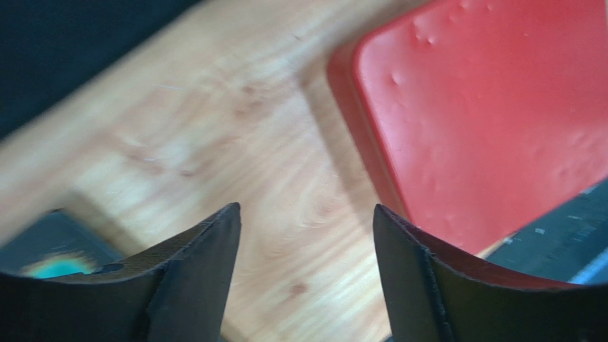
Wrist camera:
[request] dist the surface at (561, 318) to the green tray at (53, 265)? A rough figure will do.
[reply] 26 centimetres
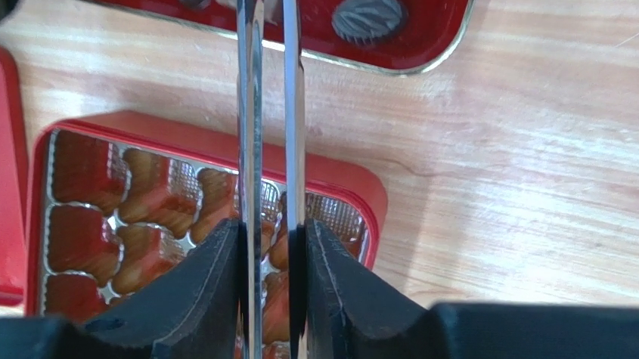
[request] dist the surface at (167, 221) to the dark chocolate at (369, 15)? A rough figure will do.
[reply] 15 centimetres
